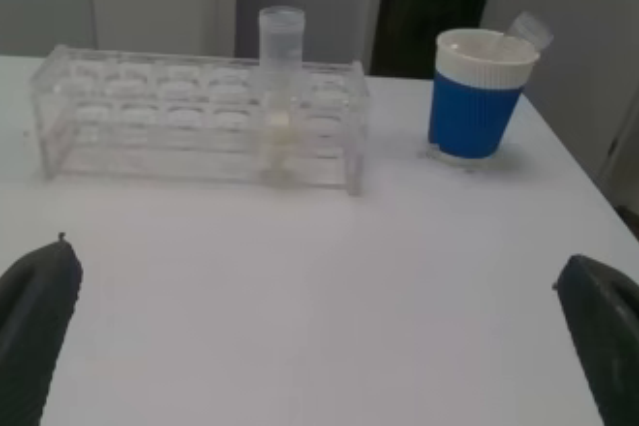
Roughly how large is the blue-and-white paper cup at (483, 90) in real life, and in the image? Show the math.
Physical span ≈ 10.0 cm
Endpoints: (478, 157), (489, 32)
Span in pixels = √((489 - 478)² + (157 - 32)²) = 125 px
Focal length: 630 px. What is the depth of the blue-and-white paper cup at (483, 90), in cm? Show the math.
Distance = focal length × physical span / span in pixels = 630 × 10.0 / 125 = 50.4 cm
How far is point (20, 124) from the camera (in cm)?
53.6
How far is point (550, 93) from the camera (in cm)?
151.1
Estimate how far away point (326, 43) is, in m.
1.217
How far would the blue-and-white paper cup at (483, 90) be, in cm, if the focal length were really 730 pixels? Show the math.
Distance = focal length × physical span / span in pixels = 730 × 10.0 / 125 = 58.4 cm
